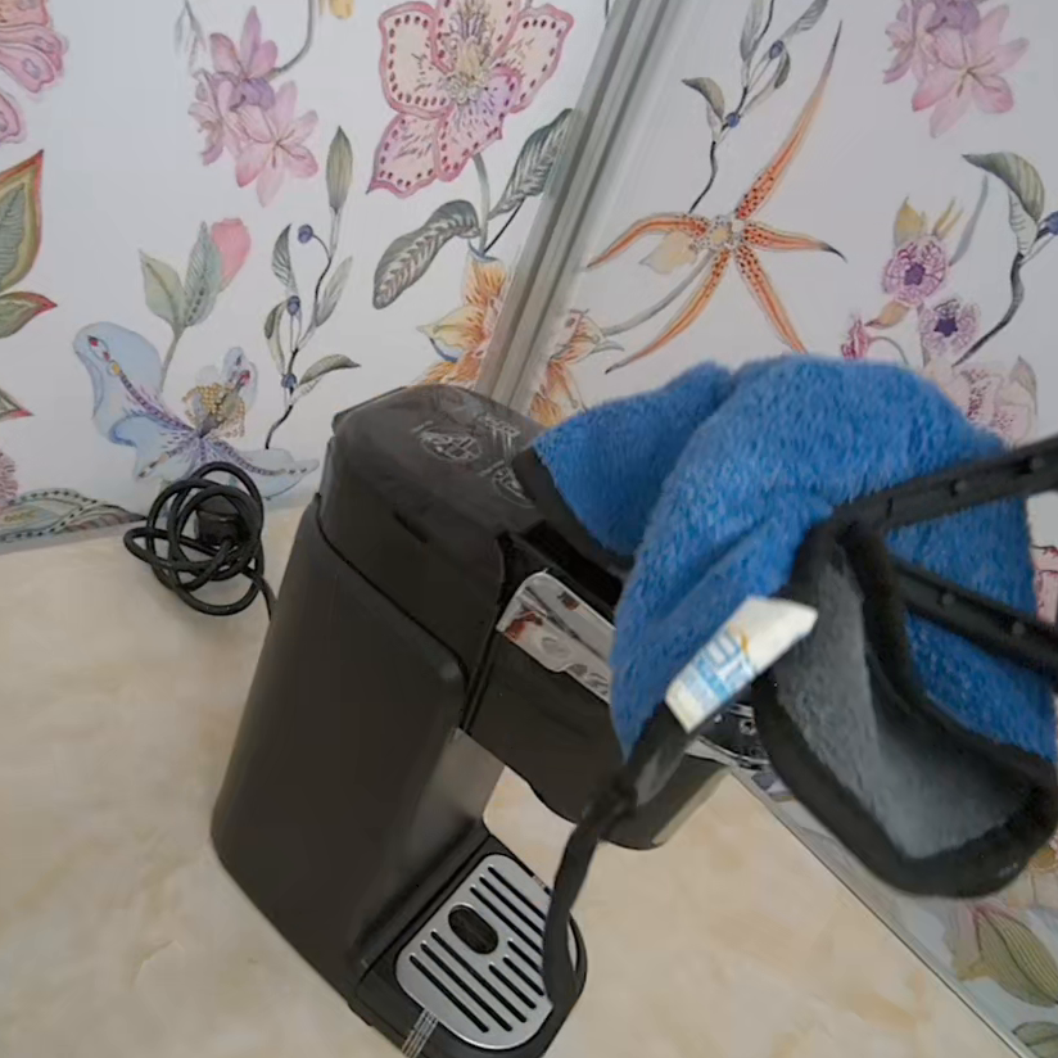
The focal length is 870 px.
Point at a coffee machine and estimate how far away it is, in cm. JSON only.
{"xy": [435, 660], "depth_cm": 31.4}
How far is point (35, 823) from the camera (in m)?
0.427
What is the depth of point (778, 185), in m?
0.601
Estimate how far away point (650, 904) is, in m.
0.514
